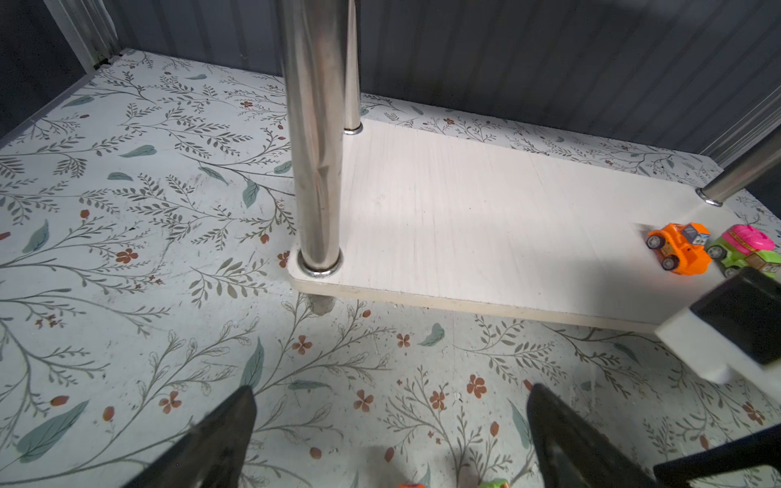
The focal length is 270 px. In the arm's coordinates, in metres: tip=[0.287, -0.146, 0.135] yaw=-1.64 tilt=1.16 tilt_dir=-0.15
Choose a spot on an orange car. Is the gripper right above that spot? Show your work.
Orange car: pixel (676, 242)
Going straight down, the gripper lands at: (355, 445)
Error right in the picture ~ 0.272 m
Error up in the picture ~ 0.136 m
Picture right, in the arm's axes = (cos(yaw), sin(yaw)) = (cos(-1.64), sin(-1.64)) = (-0.069, -0.998)
Picture up, in the arm's axes = (-sin(yaw), cos(yaw)) = (0.998, -0.069)
Move = error right * picture right + error up * picture up = 0.272 * (-0.069, -0.998) + 0.136 * (0.998, -0.069) = (0.117, -0.281) m
New position = tip + move = (0.287, -0.146) + (0.117, -0.281) = (0.404, -0.427) m
Length of the move = sqrt(0.117**2 + (-0.281)**2) = 0.304 m
Lined up (within 0.02 m)? 0.304 >= 0.02, so no
